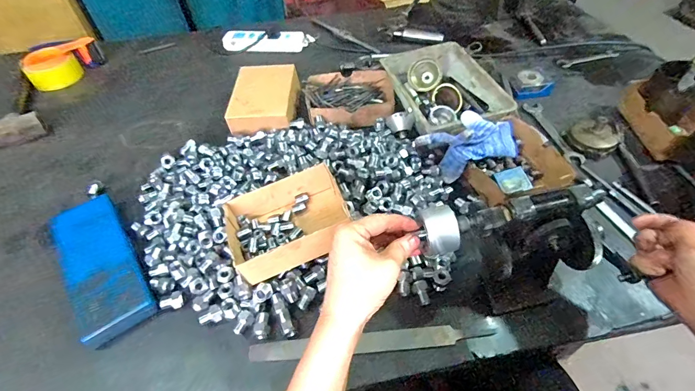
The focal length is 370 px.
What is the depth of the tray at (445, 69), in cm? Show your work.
Edges: (380, 59), (517, 112)
Actual span ≈ 28.6 cm
Span in pixels = √((517 - 380)² + (112 - 59)²) = 147 px
Depth = focal length × actual span / span in pixels = 370 × 28.6 / 147 = 72.0 cm
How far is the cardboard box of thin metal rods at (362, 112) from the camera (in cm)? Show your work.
Edges: (306, 103), (395, 97)
Actual span ≈ 17.7 cm
Span in pixels = √((395 - 306)² + (103 - 97)²) = 89 px
Depth = focal length × actual span / span in pixels = 370 × 17.7 / 89 = 73.6 cm
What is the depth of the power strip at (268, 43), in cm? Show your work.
Edges: (221, 40), (314, 42)
Actual span ≈ 23.3 cm
Span in pixels = √((314 - 221)² + (42 - 40)²) = 93 px
Depth = focal length × actual span / span in pixels = 370 × 23.3 / 93 = 92.7 cm
